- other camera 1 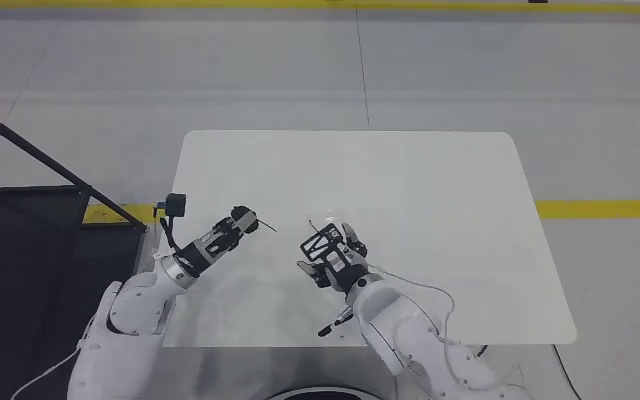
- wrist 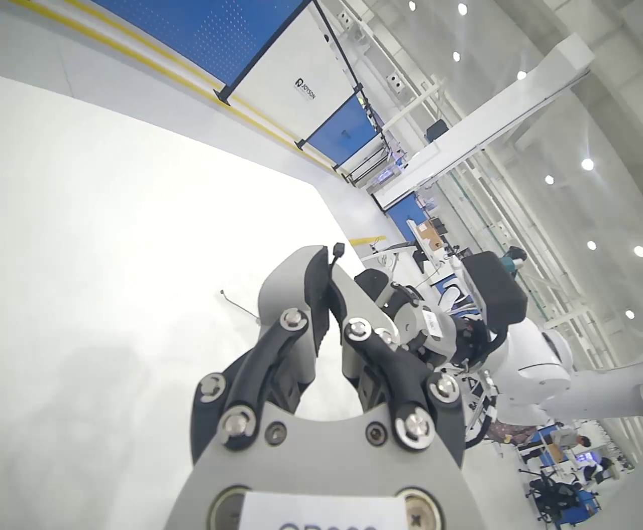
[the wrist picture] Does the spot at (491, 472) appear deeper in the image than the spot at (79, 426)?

Yes.

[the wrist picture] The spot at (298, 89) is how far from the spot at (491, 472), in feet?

16 ft.

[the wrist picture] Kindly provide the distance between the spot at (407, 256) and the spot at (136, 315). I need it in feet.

17 ft.

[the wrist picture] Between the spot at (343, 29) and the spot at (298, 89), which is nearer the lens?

The spot at (298, 89).

